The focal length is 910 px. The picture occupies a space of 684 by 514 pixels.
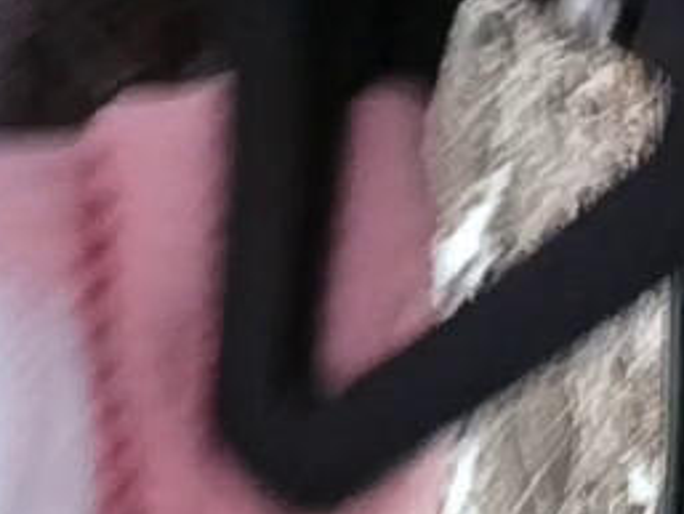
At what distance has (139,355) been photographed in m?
0.108

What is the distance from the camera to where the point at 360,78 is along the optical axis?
0.096 m

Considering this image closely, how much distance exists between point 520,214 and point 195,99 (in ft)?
0.285

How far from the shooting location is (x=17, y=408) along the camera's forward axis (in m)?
0.102

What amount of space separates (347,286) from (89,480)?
4.2cm

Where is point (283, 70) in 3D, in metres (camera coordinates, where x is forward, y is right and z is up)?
(0.087, -0.006, 0.018)

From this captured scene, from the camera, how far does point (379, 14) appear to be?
0.313 feet

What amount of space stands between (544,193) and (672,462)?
0.092 metres

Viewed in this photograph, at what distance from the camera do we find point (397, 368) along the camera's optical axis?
0.090m

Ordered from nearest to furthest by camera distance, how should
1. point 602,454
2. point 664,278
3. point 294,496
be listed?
point 664,278 < point 294,496 < point 602,454

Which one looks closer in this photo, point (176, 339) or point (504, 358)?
point (504, 358)

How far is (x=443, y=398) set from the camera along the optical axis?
0.088 meters

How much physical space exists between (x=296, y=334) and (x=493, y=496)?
0.289 feet

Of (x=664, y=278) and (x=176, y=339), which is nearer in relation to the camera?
(x=664, y=278)

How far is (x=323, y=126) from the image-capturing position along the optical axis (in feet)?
0.302

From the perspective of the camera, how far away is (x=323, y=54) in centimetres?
8.9

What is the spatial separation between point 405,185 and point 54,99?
1.72 inches

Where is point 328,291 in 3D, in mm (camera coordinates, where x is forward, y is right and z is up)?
(97, -1, -4)

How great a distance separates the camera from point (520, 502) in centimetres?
17.5

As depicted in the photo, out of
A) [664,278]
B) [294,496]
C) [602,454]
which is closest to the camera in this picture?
[664,278]

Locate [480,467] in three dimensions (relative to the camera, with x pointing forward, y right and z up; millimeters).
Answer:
(165, 26, -39)

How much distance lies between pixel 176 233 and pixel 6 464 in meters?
0.034
